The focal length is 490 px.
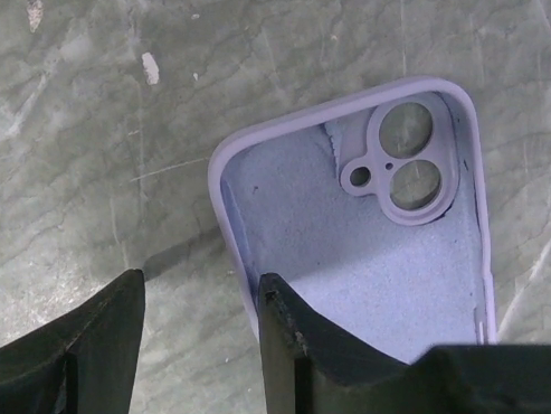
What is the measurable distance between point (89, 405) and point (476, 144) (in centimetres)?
13.0

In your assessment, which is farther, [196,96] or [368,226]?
[368,226]

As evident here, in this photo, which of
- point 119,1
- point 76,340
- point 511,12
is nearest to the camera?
point 76,340

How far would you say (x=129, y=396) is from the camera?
0.387ft

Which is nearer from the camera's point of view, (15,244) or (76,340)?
(76,340)

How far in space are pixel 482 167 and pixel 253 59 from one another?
79mm

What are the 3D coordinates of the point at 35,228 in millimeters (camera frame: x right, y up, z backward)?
(-72, -6, -138)

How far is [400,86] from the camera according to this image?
0.142 metres

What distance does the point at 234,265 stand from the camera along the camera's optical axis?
0.510ft

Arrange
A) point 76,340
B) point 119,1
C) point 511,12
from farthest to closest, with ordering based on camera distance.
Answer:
point 511,12
point 119,1
point 76,340

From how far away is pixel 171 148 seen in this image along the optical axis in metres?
0.137

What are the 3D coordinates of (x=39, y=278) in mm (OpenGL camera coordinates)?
(-74, -22, -144)

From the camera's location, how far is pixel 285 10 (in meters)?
0.130

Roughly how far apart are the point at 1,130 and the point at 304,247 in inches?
3.79

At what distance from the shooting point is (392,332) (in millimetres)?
176

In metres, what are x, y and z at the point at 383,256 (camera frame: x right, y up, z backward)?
(0.035, -0.016, -0.164)

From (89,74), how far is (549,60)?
0.130 meters

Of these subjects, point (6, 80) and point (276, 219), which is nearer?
point (6, 80)

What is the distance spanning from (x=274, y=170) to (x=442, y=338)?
0.298 feet

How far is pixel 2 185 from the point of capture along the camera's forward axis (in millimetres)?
131

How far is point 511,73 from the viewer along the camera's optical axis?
0.489 feet

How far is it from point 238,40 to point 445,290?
109mm

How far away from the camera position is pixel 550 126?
6.23 inches
